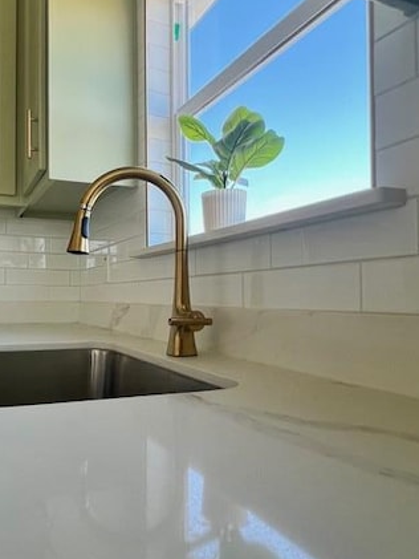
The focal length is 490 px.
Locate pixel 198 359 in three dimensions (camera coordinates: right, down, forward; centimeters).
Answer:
(-3, 17, 107)

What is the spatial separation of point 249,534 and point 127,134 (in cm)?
157

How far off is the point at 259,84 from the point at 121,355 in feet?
2.67

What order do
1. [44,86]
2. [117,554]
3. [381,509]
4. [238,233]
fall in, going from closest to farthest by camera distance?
[117,554], [381,509], [238,233], [44,86]

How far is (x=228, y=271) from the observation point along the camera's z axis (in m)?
1.16

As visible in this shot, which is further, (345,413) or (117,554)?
(345,413)

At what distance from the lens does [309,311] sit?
2.95 feet

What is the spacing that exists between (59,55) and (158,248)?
741 mm

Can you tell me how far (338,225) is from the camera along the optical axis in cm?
86

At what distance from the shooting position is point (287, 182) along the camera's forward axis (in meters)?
1.23

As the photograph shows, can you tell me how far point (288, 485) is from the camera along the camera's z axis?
38cm

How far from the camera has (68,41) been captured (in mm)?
1575

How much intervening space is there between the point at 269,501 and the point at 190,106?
4.79ft

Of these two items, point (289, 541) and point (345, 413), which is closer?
point (289, 541)

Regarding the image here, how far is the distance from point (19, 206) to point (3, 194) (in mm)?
79

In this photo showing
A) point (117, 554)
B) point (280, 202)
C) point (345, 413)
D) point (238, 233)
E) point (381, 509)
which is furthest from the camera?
point (280, 202)

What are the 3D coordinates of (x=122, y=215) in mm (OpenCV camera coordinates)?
(-337, -240, 1824)

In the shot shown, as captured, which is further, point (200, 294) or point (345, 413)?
point (200, 294)

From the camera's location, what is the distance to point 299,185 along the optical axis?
119cm

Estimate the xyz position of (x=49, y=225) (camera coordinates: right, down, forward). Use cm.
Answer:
(-78, -26, 228)

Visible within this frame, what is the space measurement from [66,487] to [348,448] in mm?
272

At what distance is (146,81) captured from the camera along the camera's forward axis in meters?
1.67

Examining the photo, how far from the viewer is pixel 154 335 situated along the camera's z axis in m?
1.48
